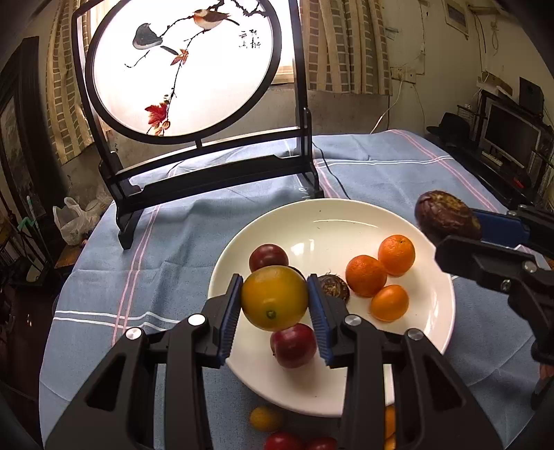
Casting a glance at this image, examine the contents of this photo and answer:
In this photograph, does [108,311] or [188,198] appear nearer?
[108,311]

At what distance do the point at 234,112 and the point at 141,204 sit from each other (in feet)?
0.77

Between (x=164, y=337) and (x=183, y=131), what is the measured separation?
11.77 inches

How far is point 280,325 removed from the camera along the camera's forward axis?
0.314 ft

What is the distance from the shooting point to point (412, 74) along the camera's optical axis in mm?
761

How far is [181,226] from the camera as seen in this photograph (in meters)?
0.32

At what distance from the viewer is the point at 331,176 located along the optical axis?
39.6 cm

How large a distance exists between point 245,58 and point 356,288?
0.33 metres

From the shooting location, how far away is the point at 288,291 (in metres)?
0.10

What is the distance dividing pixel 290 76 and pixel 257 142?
2.420ft

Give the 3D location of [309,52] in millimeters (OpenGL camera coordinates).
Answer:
(145, 704, -633)

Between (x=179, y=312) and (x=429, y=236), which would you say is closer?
(x=429, y=236)

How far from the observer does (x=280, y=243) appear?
26.7 centimetres

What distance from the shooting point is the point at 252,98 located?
0.28m

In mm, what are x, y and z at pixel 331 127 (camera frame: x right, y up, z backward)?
(296, 519, -985)

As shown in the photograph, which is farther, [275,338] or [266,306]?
[275,338]

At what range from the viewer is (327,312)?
84 mm

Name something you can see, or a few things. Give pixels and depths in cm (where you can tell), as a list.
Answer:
- black cord [334, 180]
- white plate [332, 222]: 28.2 cm
- yellow-orange round fruit [274, 298]: 9.6 cm
- small brown fruit [334, 286]: 19.1 cm
- blue cloth [166, 249]: 28.5 cm
- black-framed round bird screen [180, 69]: 21.8 cm
